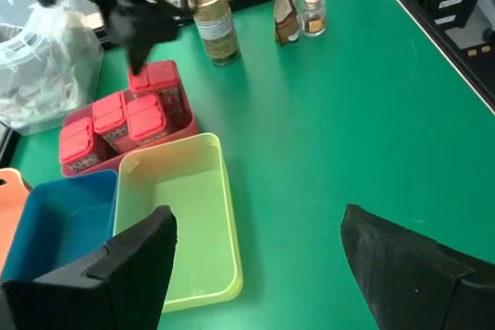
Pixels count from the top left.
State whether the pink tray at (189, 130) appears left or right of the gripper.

left

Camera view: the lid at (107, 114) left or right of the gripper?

left

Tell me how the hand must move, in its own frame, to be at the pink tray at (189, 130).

left by 65 mm, then down by 29 mm, then forward by 286 mm

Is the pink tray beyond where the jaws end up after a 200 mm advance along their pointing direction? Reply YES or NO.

YES

